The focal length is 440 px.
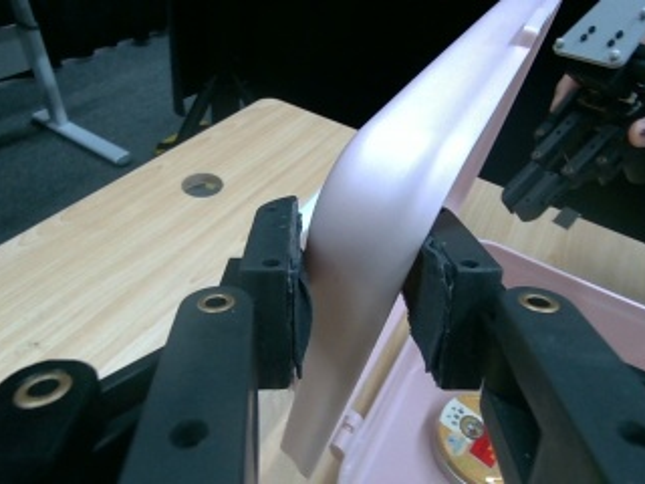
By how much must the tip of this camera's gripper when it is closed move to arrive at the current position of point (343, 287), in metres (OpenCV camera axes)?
(-0.004, 0.003, -0.016)

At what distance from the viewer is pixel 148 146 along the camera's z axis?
1677mm

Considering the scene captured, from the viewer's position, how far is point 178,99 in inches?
58.53

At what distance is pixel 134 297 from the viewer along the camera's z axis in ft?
1.316

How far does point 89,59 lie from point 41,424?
2543 mm

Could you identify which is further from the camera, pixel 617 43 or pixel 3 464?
pixel 617 43

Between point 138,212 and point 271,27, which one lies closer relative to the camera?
point 138,212

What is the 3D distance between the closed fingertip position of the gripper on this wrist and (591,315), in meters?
0.265

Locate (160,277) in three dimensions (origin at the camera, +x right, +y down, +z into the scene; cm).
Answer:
(-15.7, 3.4, 42.1)

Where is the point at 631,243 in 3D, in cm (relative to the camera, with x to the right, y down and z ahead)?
(37.8, 0.1, 53.3)

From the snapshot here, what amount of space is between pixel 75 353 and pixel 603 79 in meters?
0.448

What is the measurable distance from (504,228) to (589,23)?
0.269 metres

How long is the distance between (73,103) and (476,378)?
2155mm

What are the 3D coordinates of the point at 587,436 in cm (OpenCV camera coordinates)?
(3.0, 2.2, 4.9)

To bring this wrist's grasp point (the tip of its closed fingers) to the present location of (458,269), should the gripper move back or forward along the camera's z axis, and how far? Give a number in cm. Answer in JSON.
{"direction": "back", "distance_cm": 3.5}

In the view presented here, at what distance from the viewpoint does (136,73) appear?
208.8 centimetres

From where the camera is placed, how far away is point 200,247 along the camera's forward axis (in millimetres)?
456

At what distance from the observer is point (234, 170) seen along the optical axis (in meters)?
0.556

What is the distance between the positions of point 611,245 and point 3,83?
2.335 m

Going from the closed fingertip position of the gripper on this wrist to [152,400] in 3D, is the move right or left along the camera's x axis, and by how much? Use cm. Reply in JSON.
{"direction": "left", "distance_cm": 3.0}

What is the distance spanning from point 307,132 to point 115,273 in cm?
34.3

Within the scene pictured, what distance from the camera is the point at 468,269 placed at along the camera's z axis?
0.259 ft

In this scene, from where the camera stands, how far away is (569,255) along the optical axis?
50.5cm

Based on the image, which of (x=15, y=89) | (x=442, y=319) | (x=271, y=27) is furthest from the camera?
(x=15, y=89)

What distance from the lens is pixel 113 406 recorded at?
2.54 inches

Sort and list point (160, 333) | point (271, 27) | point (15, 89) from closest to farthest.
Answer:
point (160, 333), point (271, 27), point (15, 89)

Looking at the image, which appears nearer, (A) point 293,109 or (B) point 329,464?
(B) point 329,464
